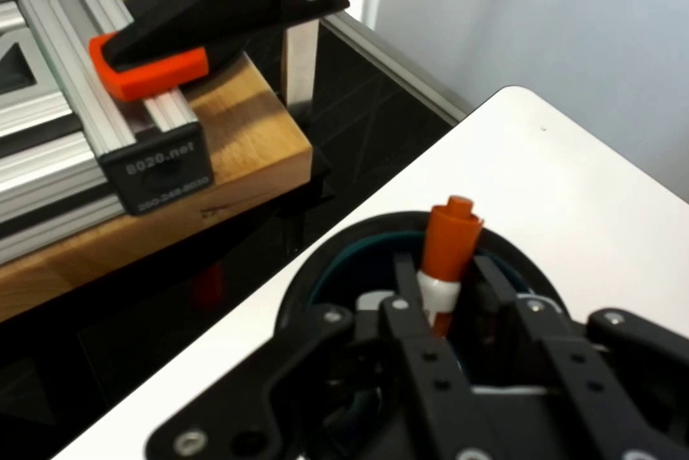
How long is the orange cap seen at (x=455, y=225) at its longest point? Tell me briefly.
Answer: Estimated 0.030 metres.
Before I do anything, I need to know how wide the orange cap seen at (x=455, y=225) is. Tell me briefly.
Answer: roughly 0.018 metres
How far does the orange cap seen at (x=455, y=225) sit from the orange-and-black clamp seen at (x=185, y=36)? Tell me briefly.
Answer: 0.122 metres
